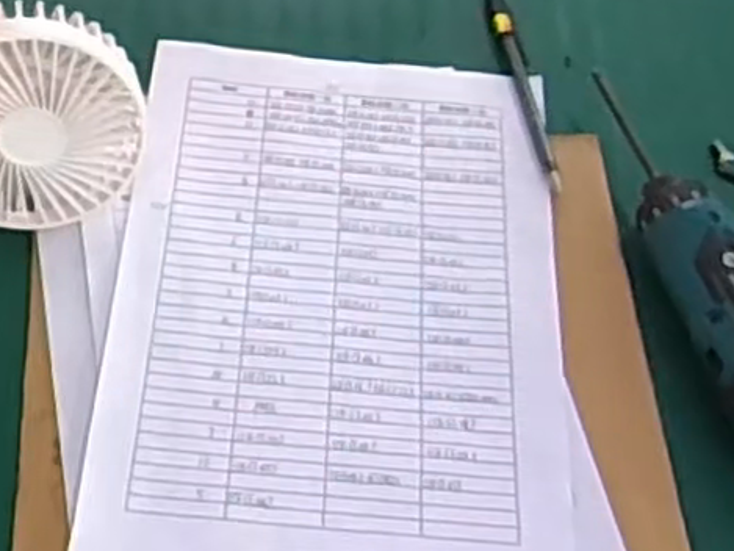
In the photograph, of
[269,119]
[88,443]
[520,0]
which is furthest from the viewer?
[520,0]

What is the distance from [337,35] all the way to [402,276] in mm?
167

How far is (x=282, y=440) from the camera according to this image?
480mm

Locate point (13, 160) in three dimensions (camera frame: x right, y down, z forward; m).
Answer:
(-0.162, -0.053, 0.482)

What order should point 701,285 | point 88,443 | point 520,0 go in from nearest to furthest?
point 88,443 < point 701,285 < point 520,0

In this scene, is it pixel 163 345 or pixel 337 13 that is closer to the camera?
pixel 163 345

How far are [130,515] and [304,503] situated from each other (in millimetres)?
75

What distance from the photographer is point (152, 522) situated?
17.66 inches

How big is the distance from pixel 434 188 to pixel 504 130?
54mm

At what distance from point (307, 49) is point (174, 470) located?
10.57 inches

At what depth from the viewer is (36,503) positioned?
45.0 centimetres

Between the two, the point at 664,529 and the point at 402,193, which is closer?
the point at 664,529

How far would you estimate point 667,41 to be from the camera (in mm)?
659

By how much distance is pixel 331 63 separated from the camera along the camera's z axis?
600mm

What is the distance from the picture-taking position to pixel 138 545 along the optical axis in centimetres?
44.2

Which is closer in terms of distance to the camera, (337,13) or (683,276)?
(683,276)

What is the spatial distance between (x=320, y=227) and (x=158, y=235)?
8.1 cm

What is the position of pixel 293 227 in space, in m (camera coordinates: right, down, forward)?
(-0.037, -0.024, 0.543)

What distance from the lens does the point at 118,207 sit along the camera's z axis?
0.53 metres

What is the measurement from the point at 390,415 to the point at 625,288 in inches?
5.43

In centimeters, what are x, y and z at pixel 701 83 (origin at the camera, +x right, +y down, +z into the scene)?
(19.2, -11.0, 63.5)

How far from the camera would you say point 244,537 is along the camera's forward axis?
1.480 ft

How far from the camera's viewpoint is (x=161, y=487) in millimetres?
458
